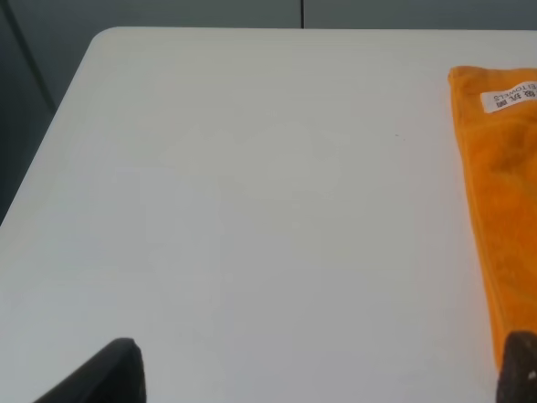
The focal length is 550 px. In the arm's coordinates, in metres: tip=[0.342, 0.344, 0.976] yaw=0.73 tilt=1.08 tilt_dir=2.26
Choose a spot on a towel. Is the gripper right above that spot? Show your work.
Towel: at (526, 200)
Where the gripper would land: below the image
Offset right in the image ~ 0.201 m
Offset up in the image ~ 0.241 m
Image right, in the arm's axes = (cos(yaw), sin(yaw)) = (cos(0.73), sin(0.73)) = (0.745, 0.667)
Image up, in the arm's axes = (-sin(yaw), cos(yaw)) = (-0.667, 0.745)
Move = offset right * image right + offset up * image up = 0.201 * (0.745, 0.667) + 0.241 * (-0.667, 0.745) = (-0.011, 0.314) m
Goal = tip + move = (0.342, 0.344) + (-0.011, 0.314) = (0.331, 0.658) m
Distance to move = sqrt((-0.011)**2 + 0.314**2) = 0.314 m
Lined up (within 0.02 m)? 0.314 >= 0.02, so no
